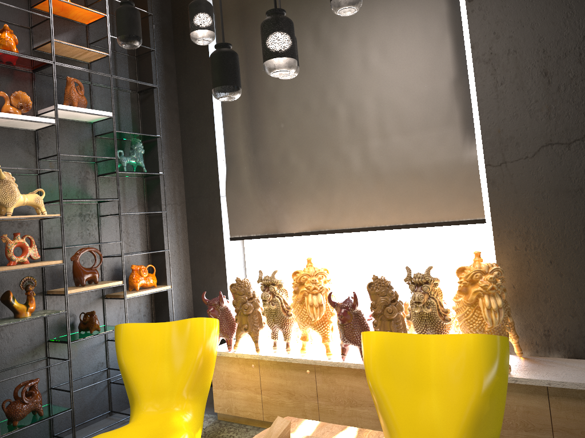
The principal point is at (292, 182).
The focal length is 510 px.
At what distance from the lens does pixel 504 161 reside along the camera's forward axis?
3.04 metres

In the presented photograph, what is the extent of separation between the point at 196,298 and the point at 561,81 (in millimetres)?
3436

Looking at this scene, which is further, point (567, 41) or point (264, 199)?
point (264, 199)

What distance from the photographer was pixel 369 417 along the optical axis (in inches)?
121

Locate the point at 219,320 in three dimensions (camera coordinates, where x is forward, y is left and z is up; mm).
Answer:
(3643, 525, -999)

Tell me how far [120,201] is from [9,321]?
1164 mm

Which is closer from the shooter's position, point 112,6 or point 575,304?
point 575,304

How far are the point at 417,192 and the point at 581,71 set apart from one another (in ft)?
4.08

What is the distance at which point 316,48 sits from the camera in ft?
13.2

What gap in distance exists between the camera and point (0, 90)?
3.62 metres

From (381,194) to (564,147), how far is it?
49.4 inches

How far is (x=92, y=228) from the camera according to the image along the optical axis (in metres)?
4.11

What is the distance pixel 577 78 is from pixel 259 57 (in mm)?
2424

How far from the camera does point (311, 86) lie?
13.2 feet

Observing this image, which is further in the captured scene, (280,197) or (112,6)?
(112,6)

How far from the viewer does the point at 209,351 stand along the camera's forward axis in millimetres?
3067

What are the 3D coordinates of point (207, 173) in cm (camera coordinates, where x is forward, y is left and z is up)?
(463, 78, 9)

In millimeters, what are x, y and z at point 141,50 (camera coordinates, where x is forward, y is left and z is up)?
(4701, 1406, 1230)

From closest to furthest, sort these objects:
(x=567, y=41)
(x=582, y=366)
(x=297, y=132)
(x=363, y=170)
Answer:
(x=582, y=366) → (x=567, y=41) → (x=363, y=170) → (x=297, y=132)

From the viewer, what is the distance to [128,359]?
3.04 m

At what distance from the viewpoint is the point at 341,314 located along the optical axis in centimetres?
306

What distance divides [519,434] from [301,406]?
1.33m

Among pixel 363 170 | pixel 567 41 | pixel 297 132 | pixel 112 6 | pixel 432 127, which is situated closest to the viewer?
pixel 567 41
